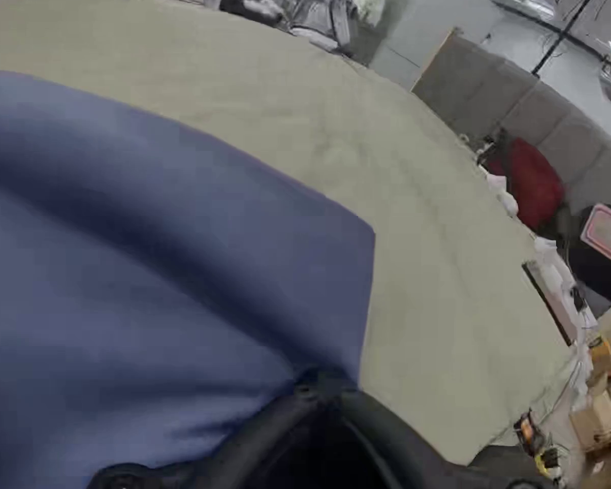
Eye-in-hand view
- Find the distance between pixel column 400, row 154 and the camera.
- Approximately 419 mm.
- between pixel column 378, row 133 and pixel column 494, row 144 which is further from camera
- Pixel column 494, row 144 is farther.
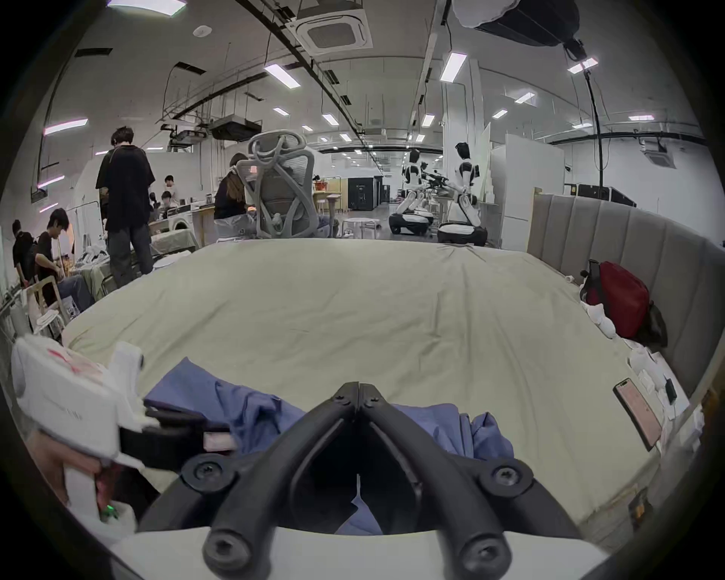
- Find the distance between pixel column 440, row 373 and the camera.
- Approximately 289 mm.
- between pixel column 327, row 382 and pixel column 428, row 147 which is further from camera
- Pixel column 428, row 147 is farther.
